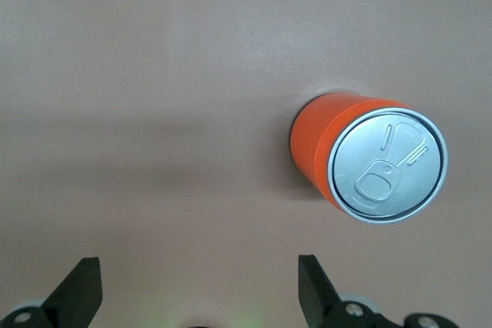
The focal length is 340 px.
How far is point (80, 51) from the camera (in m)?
0.614
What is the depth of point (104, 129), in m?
0.642
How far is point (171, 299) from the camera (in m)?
0.714
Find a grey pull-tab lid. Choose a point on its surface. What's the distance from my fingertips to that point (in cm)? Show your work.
Where the fingertips would meet: pixel (200, 260), depth ≈ 16.4 cm
Grey pull-tab lid: pixel (388, 157), depth ≈ 44.6 cm
Forward = object depth - fingertip depth = 44.6 - 16.4 = 28.2 cm
Right of the fingertips ≈ 23.3 cm
Down from the fingertips ≈ -3.6 cm
Total distance = sqrt(forward^2 + right^2 + down^2) = sqrt(28.2^2 + 23.3^2 + (-3.6)^2) = 36.8 cm
